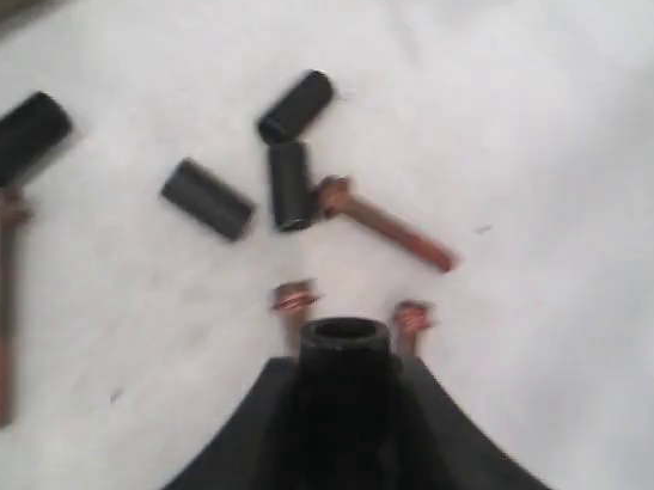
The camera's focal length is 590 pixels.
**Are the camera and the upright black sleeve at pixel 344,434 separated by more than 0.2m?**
no

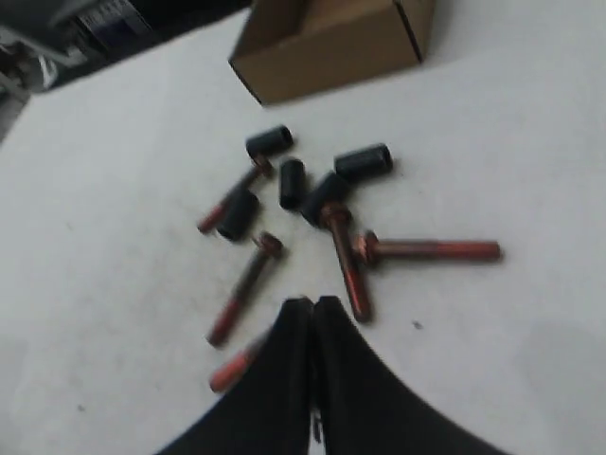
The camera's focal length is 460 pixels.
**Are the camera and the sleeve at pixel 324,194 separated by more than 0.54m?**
no

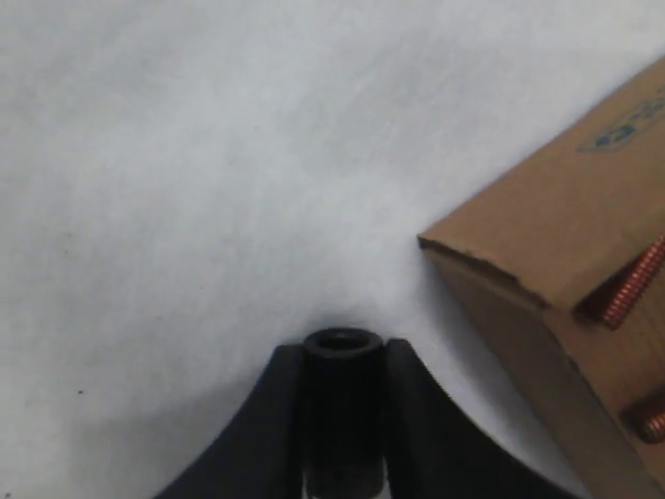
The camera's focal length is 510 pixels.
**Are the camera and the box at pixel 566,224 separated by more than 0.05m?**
yes

